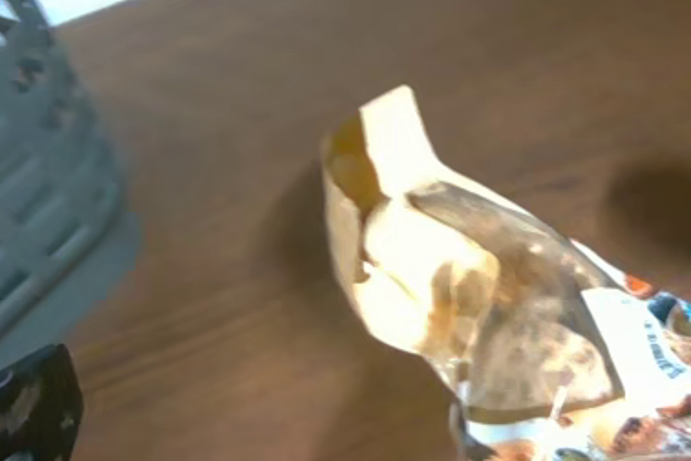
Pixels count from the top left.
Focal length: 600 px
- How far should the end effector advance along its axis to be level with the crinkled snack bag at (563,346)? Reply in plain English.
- In the pointing direction, the distance still to close between the jaws and the crinkled snack bag at (563,346) is 7.8cm.
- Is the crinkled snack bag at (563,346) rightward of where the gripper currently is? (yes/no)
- yes
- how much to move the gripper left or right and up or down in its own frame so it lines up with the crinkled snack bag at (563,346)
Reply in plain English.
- The sideways and vertical offset from the gripper's axis to the crinkled snack bag at (563,346) is 5.5cm right and 6.4cm down.
